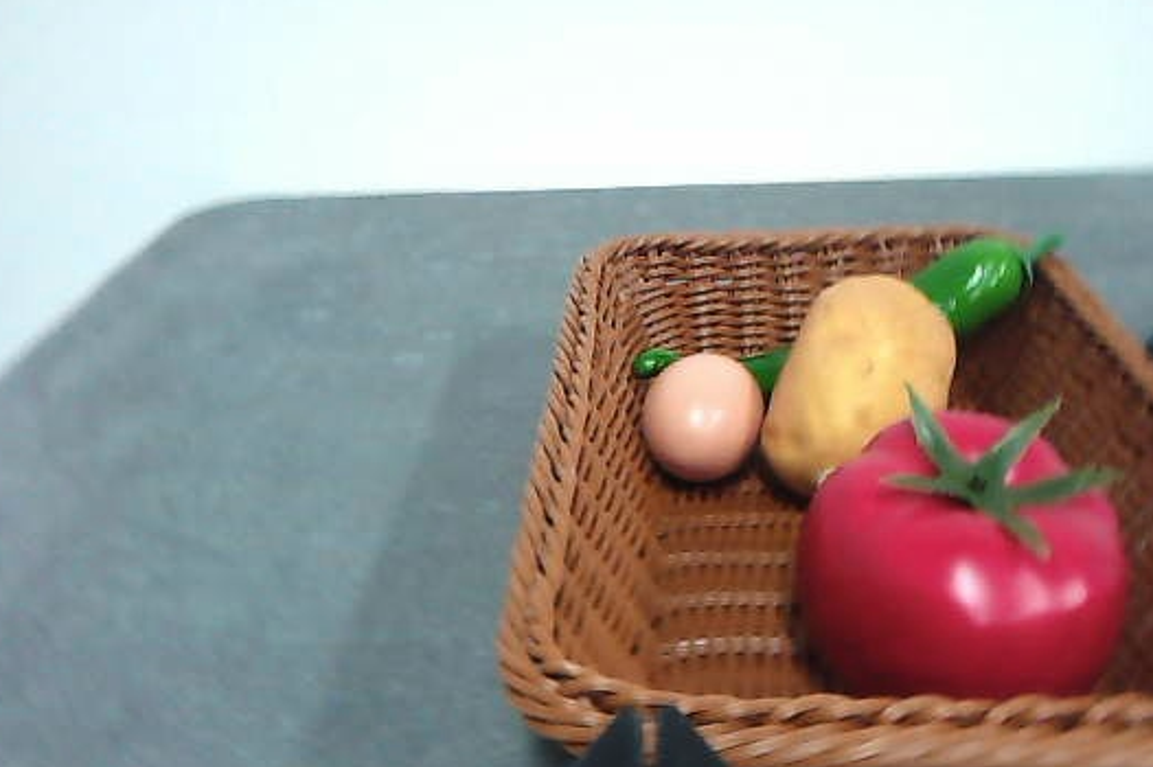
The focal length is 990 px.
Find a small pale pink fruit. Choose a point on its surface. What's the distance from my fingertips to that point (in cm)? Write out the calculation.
Where the fingertips would meet: at (658, 737), depth ≈ 12.3 cm
Small pale pink fruit: at (702, 417), depth ≈ 33.8 cm
Ahead = object depth - fingertip depth = 33.8 - 12.3 = 21.5 cm
Right of the fingertips ≈ 1.7 cm
Down from the fingertips ≈ -5.7 cm
Total distance = sqrt(ahead^2 + right^2 + down^2) = sqrt(21.5^2 + 1.7^2 + (-5.7)^2) = 22.3 cm
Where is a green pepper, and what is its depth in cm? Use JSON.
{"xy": [969, 281], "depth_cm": 38.7}
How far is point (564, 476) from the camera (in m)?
0.275
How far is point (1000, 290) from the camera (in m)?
0.387
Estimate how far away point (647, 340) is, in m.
0.428
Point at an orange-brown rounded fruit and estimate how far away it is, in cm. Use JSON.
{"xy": [855, 378], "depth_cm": 31.4}
